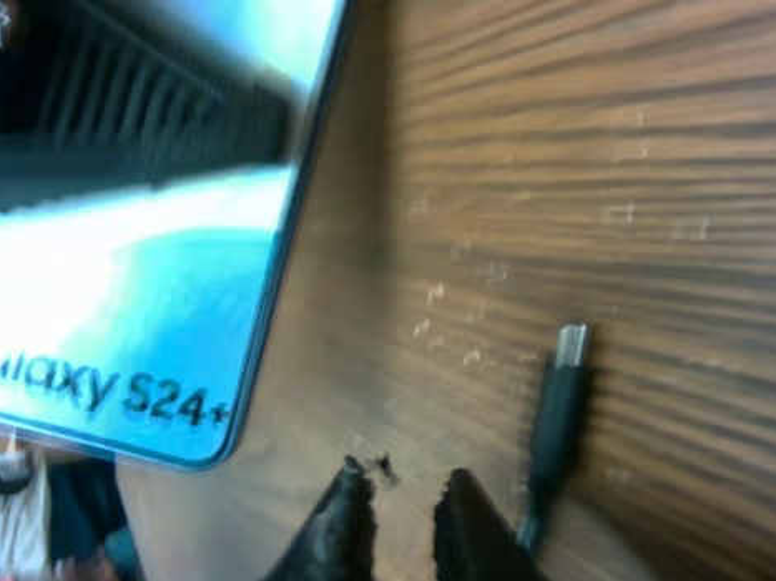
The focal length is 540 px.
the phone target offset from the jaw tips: 3 inches to the left, 0 inches up, 1 inch forward
